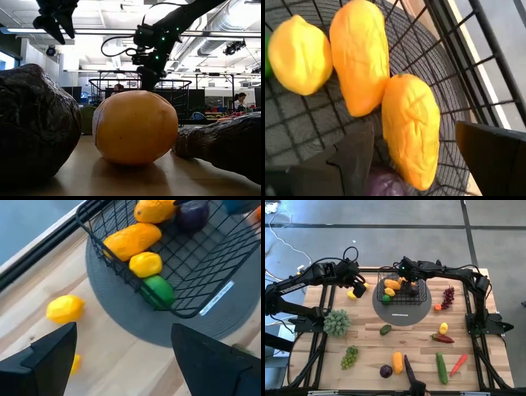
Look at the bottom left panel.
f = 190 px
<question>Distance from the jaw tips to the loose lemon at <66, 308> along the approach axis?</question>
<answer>0.200 metres.</answer>
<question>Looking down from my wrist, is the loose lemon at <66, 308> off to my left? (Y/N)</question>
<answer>Y</answer>
